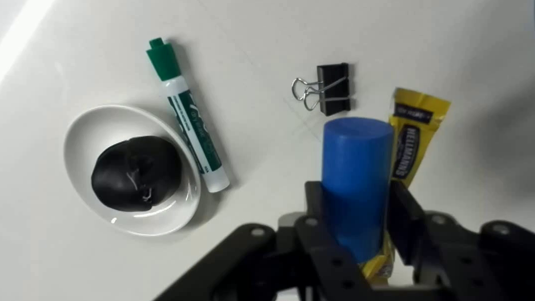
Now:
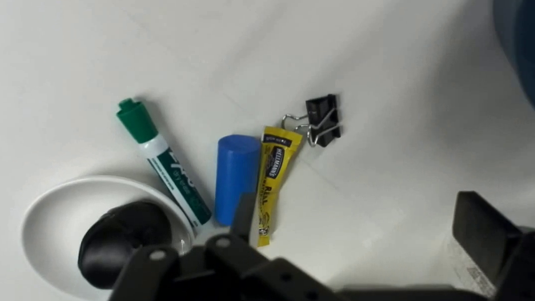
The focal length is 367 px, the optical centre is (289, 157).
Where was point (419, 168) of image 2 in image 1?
[439, 164]
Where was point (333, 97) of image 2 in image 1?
[346, 66]
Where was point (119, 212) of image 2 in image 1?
[134, 141]
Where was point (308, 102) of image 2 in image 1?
[319, 67]
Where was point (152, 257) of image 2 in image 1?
on the gripper
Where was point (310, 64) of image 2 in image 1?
[326, 28]
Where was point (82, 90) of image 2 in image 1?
[124, 26]
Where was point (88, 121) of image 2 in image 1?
[126, 56]
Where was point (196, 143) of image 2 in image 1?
[212, 92]
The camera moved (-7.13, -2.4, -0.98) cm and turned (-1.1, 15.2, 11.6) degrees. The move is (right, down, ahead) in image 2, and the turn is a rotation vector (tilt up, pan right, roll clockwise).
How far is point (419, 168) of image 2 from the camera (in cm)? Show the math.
Same point in image 1: (439, 164)
Lens distortion: small
Without the rotation = (439, 164) rotated by (1.1, -15.2, -11.6) degrees = (333, 138)
Shift in x = 333 - 419 = -86 px
Pixels from centre = 333 - 289 = 44 px
Depth = (focal length * move right - pixels from centre * move ahead) / shift = (367 * (-7.13) - 44 * (-0.98)) / (-86) = (-2616.71 - (-43.12)) / (-86) = -2573.59 / (-86) = 29.9 cm
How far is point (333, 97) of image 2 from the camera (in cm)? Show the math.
Same point in image 1: (346, 66)
Lens distortion: small
Without the rotation = (346, 66) rotated by (1.1, -15.2, -11.6) degrees = (228, 59)
Shift in x = 228 - 333 = -105 px
Pixels from centre = 228 - 289 = -61 px
Depth = (focal length * move right - pixels from centre * move ahead) / shift = (367 * (-7.13) - (-61) * (-0.98)) / (-105) = (-2616.71 - 59.78) / (-105) = -2676.49 / (-105) = 25.5 cm
